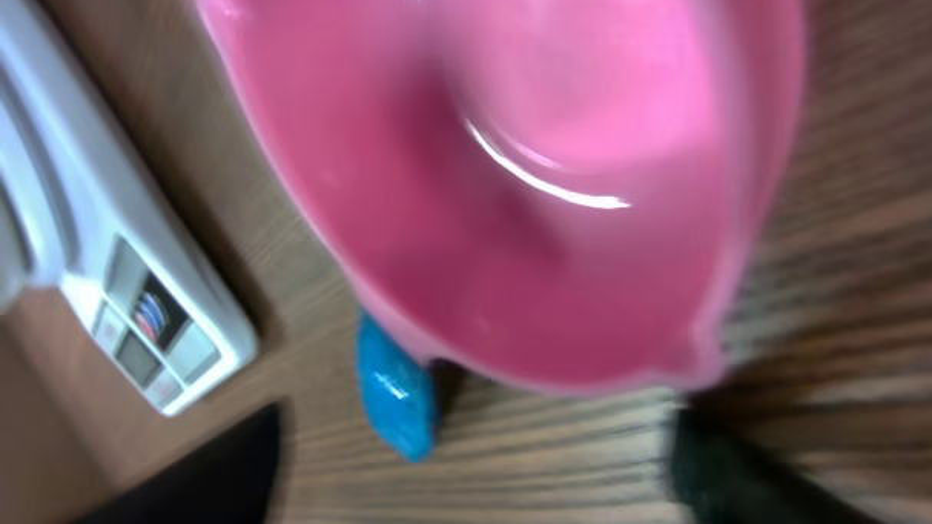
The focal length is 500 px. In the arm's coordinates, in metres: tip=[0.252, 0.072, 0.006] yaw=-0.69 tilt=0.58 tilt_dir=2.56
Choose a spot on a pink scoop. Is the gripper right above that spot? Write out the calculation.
Pink scoop: pixel (524, 123)
Where the gripper would land: (541, 361)
Offset right in the image ≈ -0.006 m
Offset up in the image ≈ 0.054 m
Image right, in the arm's axes = (cos(yaw), sin(yaw)) = (cos(-0.69), sin(-0.69)) = (0.771, -0.637)
Image up, in the arm's axes = (-sin(yaw), cos(yaw)) = (0.637, 0.771)
Move = offset right × image right + offset up × image up = -0.006 × (0.771, -0.637) + 0.054 × (0.637, 0.771) = (0.030, 0.045) m
New position = tip + move = (0.252, 0.072) + (0.030, 0.045) = (0.282, 0.117) m
Length of the move = √(0.030² + 0.045²) = 0.054 m
Lined up (within 0.02 m)? 0.054 ≥ 0.02, so no
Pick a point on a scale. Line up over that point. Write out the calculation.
Scale: pixel (97, 242)
Where the gripper would land: (541, 361)
Offset right in the image ≈ -0.185 m
Offset up in the image ≈ -0.015 m, ignoring height (the point only appears above the landing spot because of the viewpoint)
Image right, in the arm's axes = (cos(yaw), sin(yaw)) = (cos(-0.69), sin(-0.69)) = (0.771, -0.637)
Image up, in the arm's axes = (-sin(yaw), cos(yaw)) = (0.637, 0.771)
Move = offset right × image right + offset up × image up = -0.185 × (0.771, -0.637) + (-0.015) × (0.637, 0.771) = (-0.152, 0.106) m
New position = tip + move = (0.252, 0.072) + (-0.152, 0.106) = (0.100, 0.178) m
Length of the move = √((-0.152)² + 0.106²) = 0.185 m
Lined up before the move (within 0.02 m)? 0.185 ≥ 0.02, so no
